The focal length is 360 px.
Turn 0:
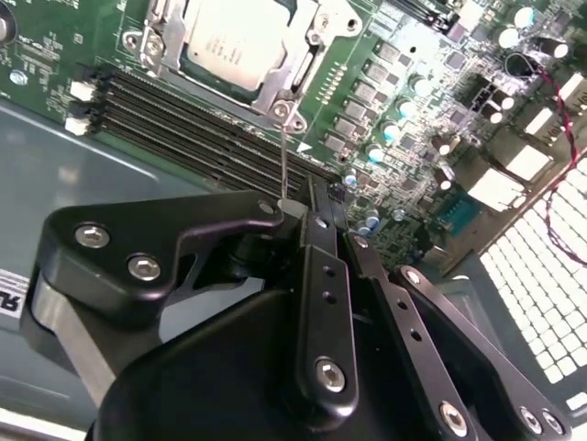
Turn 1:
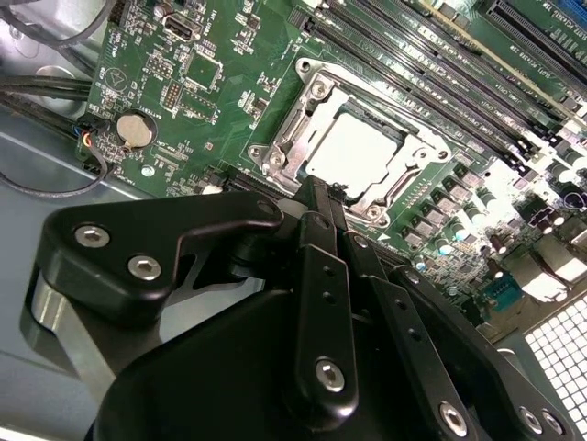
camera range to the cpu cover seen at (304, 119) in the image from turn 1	8 inches.
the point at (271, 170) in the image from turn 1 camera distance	9 inches.
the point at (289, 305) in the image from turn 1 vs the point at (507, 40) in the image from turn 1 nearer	The point at (289, 305) in the image from turn 1.
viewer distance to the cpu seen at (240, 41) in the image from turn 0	7 inches.
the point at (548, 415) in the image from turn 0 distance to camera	3 inches.
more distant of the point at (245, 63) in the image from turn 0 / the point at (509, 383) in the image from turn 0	The point at (245, 63) in the image from turn 0.
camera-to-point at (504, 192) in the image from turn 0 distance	7 inches.
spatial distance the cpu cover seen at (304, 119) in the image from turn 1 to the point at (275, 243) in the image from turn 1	4 inches.
